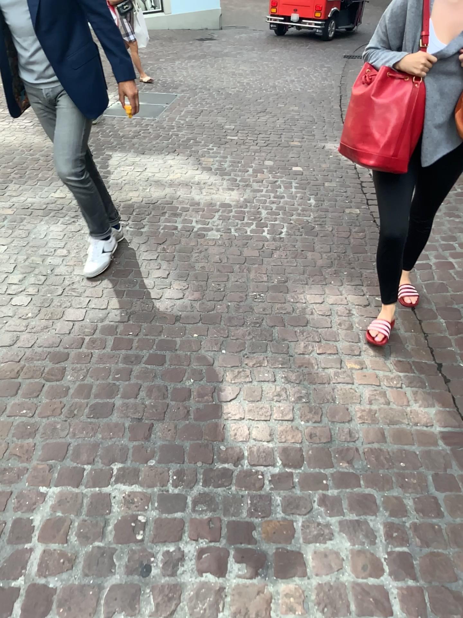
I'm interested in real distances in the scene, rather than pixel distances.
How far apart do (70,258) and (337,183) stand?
2188 millimetres

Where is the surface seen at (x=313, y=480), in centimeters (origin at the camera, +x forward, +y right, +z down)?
(171, 28, 59)

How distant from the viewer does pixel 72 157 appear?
8.36ft

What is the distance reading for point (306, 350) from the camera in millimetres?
2287

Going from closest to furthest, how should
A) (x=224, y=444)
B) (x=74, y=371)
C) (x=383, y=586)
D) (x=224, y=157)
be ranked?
(x=383, y=586) → (x=224, y=444) → (x=74, y=371) → (x=224, y=157)

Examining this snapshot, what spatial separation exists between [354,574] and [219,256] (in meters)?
1.93

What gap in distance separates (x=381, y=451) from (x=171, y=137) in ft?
13.0

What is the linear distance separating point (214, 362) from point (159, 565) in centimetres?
90

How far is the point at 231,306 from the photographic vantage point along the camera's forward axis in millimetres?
2570

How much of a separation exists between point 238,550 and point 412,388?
1.00m

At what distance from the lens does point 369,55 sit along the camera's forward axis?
1972mm

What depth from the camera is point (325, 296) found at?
2660mm

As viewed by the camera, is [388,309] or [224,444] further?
[388,309]

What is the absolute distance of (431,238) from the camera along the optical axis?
10.2ft

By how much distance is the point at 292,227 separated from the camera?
11.1ft

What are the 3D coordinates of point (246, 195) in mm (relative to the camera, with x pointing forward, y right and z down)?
(3791, 115, -790)

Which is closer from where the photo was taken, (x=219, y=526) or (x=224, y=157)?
(x=219, y=526)

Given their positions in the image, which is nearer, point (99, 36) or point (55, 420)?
point (55, 420)

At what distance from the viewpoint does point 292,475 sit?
1724 mm

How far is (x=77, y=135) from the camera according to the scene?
249cm

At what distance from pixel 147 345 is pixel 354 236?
5.37 feet

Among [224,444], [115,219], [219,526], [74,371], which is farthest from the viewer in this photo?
[115,219]

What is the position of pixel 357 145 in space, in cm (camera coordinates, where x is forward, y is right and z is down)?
(191, 47, -59)
